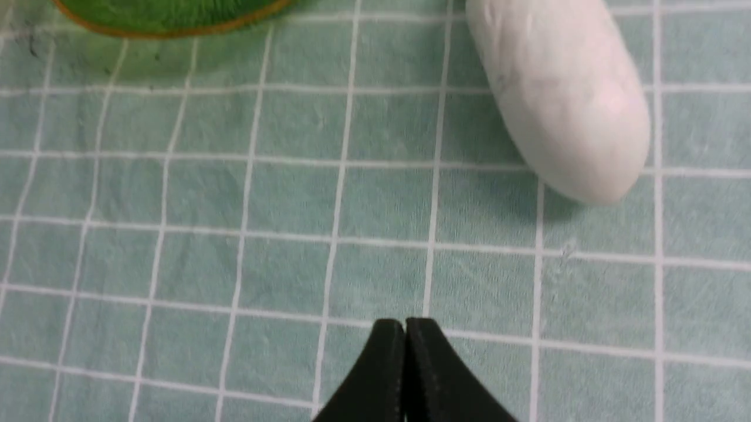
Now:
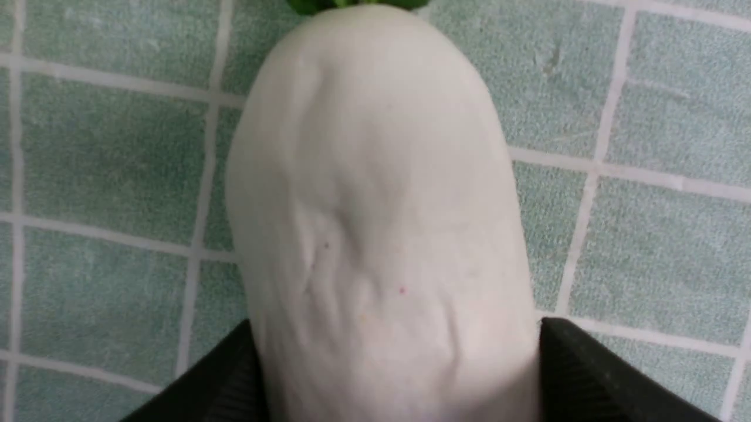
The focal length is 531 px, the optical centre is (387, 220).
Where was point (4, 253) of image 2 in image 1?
[343, 103]
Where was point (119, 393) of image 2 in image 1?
[404, 170]
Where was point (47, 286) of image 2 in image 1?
[364, 117]
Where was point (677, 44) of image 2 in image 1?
out of view
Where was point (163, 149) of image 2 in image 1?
[424, 36]
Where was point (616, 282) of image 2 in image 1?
[688, 56]
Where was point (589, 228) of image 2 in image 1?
[664, 30]
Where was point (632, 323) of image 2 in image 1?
[705, 77]
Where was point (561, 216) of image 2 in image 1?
[647, 27]
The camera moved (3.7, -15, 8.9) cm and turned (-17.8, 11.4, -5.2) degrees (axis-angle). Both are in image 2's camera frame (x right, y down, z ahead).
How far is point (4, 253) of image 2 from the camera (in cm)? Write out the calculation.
Match in image 1: (343, 103)
Lens distortion: small
Without the rotation = (343, 103) rotated by (17.8, -11.4, 5.2) degrees = (240, -108)
Parallax in y = -108 - 253 = -361 px
Pixels from centre = -108 - 220 = -328 px
Depth = (focal length * move down - pixels from centre * move ahead) / parallax = (531 * (-15) - (-328) * 8.9) / (-361) = (-7965 - (-2919.2)) / (-361) = -5045.8 / (-361) = 14.0 cm
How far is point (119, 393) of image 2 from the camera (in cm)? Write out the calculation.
Match in image 1: (404, 170)
Lens distortion: small
Without the rotation = (404, 170) rotated by (17.8, -11.4, 5.2) degrees = (307, -13)
Parallax in y = -13 - 393 = -406 px
Pixels from centre = -13 - 220 = -233 px
Depth = (focal length * move down - pixels from centre * move ahead) / parallax = (531 * (-15) - (-233) * 8.9) / (-406) = (-7965 - (-2073.7)) / (-406) = -5891.3 / (-406) = 14.5 cm
